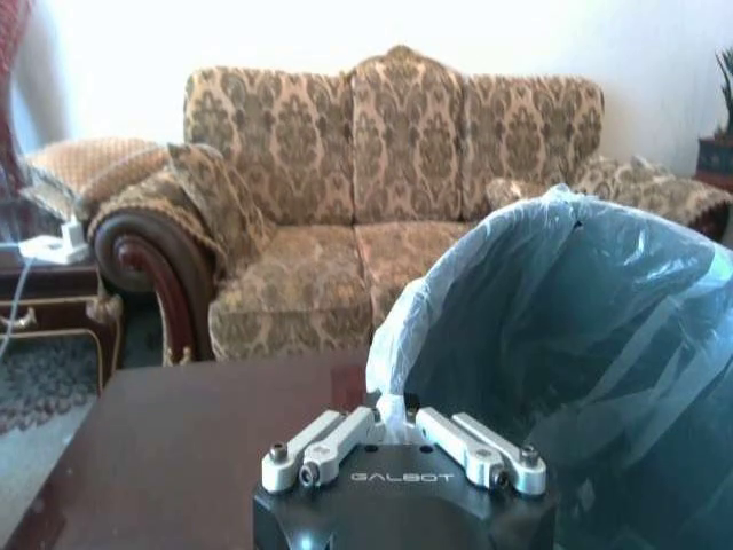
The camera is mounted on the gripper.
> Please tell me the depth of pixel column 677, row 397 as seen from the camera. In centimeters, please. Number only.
22.5
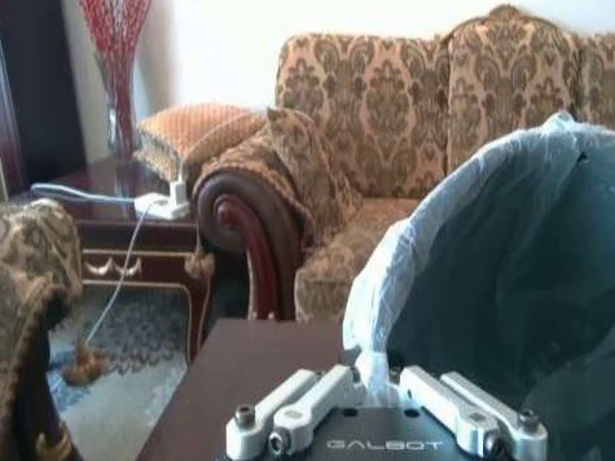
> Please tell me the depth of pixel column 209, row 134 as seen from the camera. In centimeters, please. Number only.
176.4
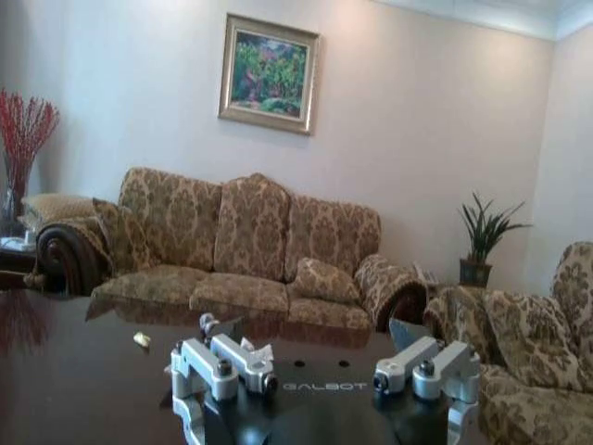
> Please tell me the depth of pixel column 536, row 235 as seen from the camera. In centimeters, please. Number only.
282.6
